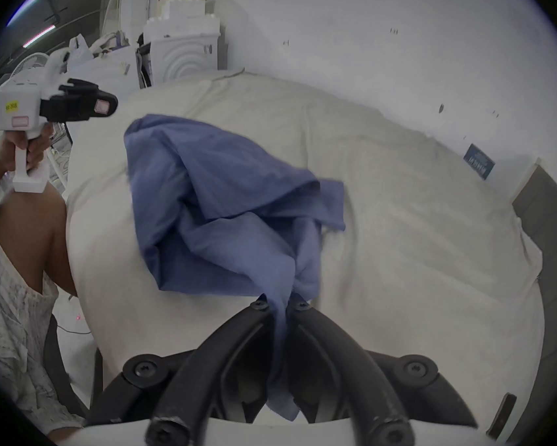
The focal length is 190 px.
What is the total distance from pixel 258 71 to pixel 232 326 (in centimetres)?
152.9

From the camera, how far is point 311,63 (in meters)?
0.82

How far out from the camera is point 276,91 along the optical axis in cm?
65.6

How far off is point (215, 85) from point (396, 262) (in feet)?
3.04

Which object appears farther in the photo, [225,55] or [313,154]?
[225,55]

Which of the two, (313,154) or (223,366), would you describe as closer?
(223,366)

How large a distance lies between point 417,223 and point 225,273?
0.31 m

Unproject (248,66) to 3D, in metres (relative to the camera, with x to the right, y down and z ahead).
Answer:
(-0.237, -1.196, 1.086)

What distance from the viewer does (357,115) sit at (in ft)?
1.91

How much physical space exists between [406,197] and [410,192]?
0.03 meters

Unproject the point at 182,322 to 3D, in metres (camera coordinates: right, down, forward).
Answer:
(-0.098, 0.103, 0.159)

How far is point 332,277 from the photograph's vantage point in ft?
0.67

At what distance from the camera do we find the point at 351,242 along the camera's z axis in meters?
0.23

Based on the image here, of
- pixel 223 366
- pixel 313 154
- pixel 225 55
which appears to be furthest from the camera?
pixel 225 55

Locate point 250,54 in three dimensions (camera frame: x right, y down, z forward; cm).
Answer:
(-21.2, -125.2, 100.5)

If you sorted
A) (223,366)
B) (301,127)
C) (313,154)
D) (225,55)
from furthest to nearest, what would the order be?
(225,55)
(301,127)
(313,154)
(223,366)

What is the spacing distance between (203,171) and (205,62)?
1481mm

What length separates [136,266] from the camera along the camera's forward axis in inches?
7.29

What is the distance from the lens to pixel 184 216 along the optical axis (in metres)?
0.19

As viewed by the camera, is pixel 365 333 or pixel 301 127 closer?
pixel 365 333

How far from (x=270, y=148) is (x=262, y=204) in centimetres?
20.0

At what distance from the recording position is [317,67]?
81.6 centimetres

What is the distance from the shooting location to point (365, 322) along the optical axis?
17.2 cm
